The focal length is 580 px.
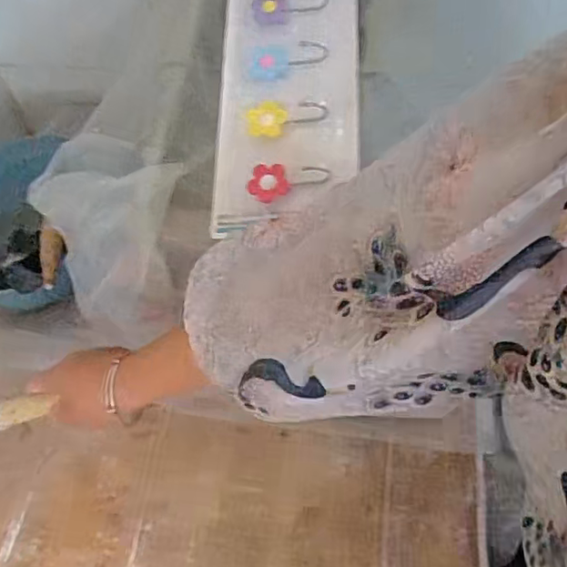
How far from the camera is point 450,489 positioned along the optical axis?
2.114ft

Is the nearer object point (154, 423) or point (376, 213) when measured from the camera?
point (376, 213)

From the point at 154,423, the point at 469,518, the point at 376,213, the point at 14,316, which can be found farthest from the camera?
the point at 14,316

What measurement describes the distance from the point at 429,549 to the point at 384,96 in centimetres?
46.1

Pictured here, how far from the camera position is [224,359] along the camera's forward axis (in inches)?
16.79

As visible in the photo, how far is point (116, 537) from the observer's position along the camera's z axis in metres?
0.64

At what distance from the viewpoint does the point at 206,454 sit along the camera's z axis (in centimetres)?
67.4

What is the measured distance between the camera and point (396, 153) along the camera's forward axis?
13.48 inches

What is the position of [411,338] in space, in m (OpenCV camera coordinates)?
(0.064, 0.026, 0.294)

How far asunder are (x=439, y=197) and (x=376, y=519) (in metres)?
0.45

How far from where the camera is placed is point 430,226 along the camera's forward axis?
0.987 feet

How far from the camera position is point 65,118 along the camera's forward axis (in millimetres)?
1162

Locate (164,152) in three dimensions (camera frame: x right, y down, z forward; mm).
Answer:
(-116, -128, 554)

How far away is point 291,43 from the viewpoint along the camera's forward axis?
1.865ft

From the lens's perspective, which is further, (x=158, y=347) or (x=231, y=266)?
(x=158, y=347)

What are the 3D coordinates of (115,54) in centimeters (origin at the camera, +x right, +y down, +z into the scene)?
(-31.0, -42.2, 103.3)

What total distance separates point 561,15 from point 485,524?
0.66 meters

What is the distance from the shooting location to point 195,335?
436 mm

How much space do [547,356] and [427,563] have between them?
41.8 cm

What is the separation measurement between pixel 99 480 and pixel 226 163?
391mm

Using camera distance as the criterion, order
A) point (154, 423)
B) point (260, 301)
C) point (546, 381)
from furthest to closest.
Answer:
point (154, 423) → point (260, 301) → point (546, 381)

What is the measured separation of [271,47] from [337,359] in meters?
0.36
